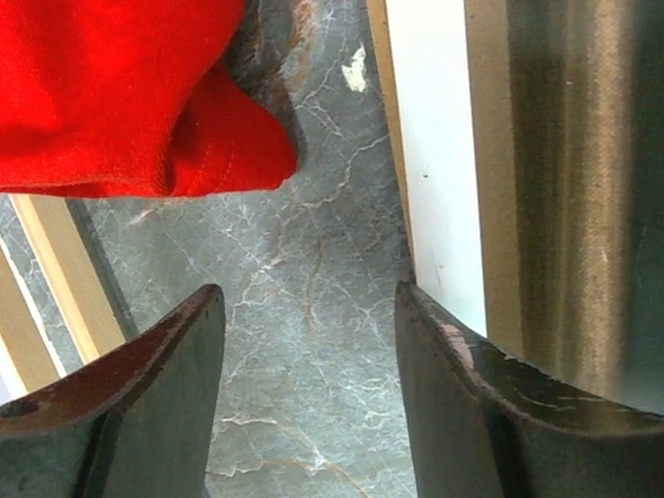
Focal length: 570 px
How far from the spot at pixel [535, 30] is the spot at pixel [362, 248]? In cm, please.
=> It's about 6.9 cm.
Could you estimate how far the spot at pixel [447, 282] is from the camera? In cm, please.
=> 14.3 cm from the camera.
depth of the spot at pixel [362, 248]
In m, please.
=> Somewhere near 0.155 m.
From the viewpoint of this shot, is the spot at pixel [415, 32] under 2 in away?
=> no
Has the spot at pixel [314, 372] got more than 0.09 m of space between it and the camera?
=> yes
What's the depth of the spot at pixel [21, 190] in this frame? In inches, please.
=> Around 5.4 in.
